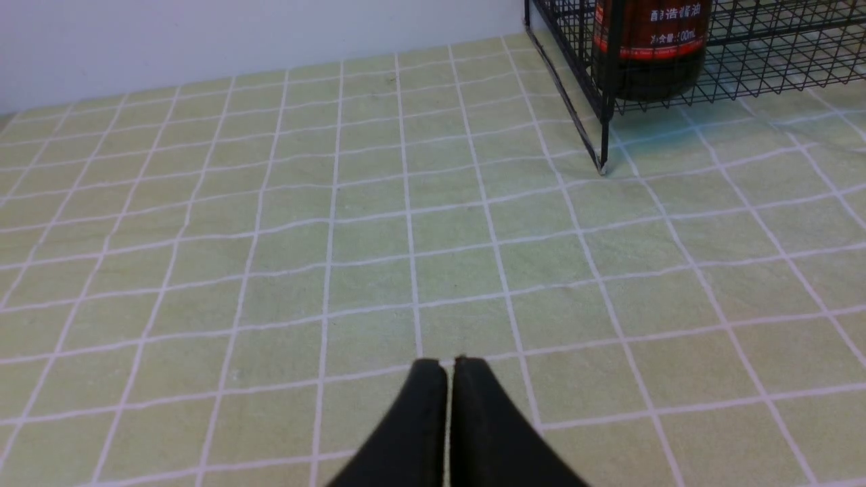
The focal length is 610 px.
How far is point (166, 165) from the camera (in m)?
0.454
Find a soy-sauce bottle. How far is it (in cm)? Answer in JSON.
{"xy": [663, 49], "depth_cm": 33.5}
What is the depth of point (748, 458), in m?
0.243
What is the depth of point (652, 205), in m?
0.361
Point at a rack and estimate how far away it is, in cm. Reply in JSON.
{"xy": [786, 44], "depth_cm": 47.6}
